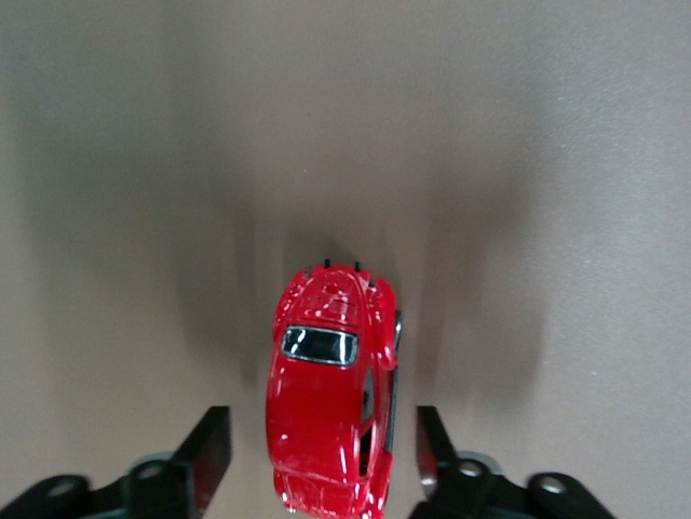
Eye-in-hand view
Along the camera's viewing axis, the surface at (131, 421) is 8.3 inches out.
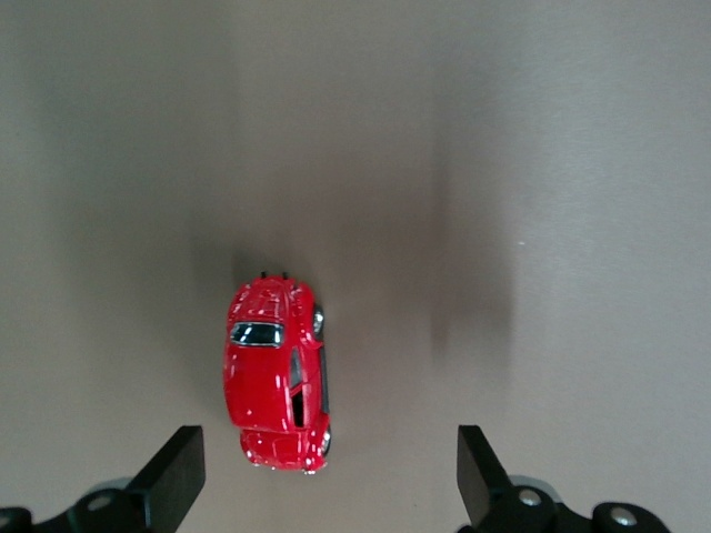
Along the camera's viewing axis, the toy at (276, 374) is 7.6 inches out.
